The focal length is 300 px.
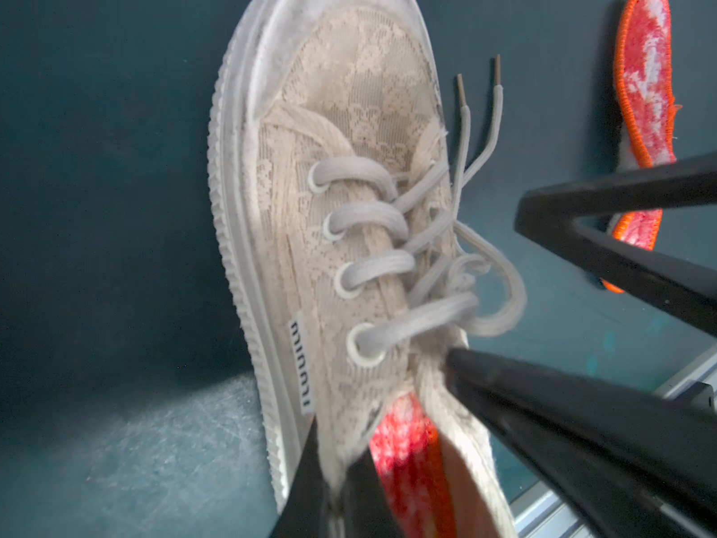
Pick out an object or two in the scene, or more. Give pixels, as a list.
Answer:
- red-orange insole (406, 448)

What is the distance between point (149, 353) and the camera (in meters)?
0.118

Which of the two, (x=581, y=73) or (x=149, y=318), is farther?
(x=581, y=73)

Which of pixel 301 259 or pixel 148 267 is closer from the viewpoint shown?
pixel 301 259

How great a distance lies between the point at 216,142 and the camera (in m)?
0.106

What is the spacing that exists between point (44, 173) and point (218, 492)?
141mm

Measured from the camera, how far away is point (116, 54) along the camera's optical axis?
10.7 centimetres

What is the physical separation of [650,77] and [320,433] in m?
0.360

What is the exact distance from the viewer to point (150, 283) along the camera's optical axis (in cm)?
11.7

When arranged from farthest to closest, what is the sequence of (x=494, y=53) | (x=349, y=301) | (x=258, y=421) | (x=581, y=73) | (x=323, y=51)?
(x=581, y=73)
(x=494, y=53)
(x=258, y=421)
(x=323, y=51)
(x=349, y=301)

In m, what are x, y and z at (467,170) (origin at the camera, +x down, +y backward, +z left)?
(-0.057, -0.188, -0.066)

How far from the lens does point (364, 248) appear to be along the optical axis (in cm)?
9.1

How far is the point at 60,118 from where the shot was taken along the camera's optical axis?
0.330 ft

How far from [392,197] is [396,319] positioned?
0.145 ft

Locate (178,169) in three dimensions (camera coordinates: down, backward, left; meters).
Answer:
(-0.038, -0.119, 0.075)

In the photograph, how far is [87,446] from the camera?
110mm

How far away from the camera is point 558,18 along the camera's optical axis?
219mm

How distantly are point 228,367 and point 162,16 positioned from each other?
0.139 meters
